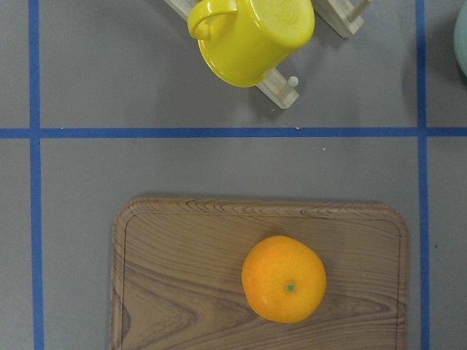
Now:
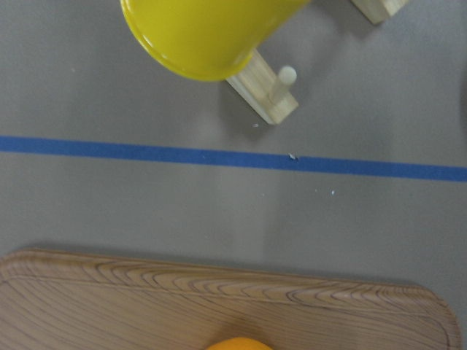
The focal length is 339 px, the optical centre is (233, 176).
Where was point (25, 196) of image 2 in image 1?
[134, 165]
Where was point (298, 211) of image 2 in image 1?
[303, 162]
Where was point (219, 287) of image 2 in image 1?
[260, 210]
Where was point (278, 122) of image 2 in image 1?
[287, 107]
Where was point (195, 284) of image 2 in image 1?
[246, 209]
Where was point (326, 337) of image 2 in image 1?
[326, 234]
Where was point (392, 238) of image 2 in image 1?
[363, 174]
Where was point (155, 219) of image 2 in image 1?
[216, 174]
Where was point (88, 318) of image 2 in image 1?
[184, 233]
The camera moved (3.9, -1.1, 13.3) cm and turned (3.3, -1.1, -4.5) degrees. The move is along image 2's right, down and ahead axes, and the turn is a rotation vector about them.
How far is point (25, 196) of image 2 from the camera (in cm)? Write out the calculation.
Match in image 1: (134, 165)
Lens distortion: small
Corrected for the turn = (134, 165) rotated by (-3.3, 1.1, 4.5) degrees = (141, 177)
Disparity in x = 141 - 25 = 116 px
Pixels from centre = 141 - 233 = -92 px
Depth = (focal length · move right - pixels from centre · move ahead) / disparity = (339 · 3.9 - (-92) · 13.3) / 116 = (1322.1 - (-1223.6)) / 116 = 2545.7 / 116 = 21.9 cm
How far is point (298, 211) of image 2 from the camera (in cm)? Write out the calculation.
Match in image 1: (303, 162)
Lens distortion: small
Corrected for the turn = (303, 162) rotated by (-3.3, 1.1, 4.5) degrees = (310, 187)
Disparity in y = 187 - 211 = -24 px
Pixels from centre = 187 - 176 = 11 px
Depth = (focal length · move down - pixels from centre · move ahead) / disparity = (339 · (-1.1) - 11 · 13.3) / (-24) = (-372.9 - 146.3) / (-24) = -519.2 / (-24) = 21.6 cm
